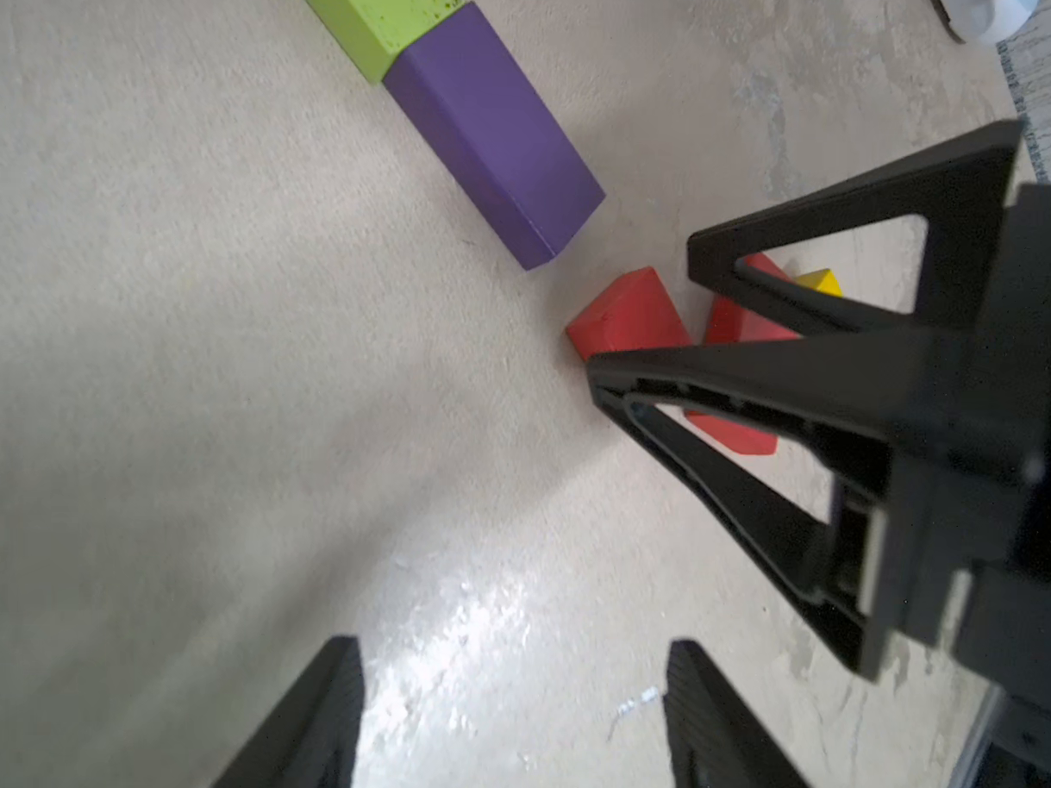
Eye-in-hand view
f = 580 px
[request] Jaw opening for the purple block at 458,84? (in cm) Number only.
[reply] 3.1
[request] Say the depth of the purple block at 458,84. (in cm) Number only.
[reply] 14.5
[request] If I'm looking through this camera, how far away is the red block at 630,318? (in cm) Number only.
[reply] 16.6
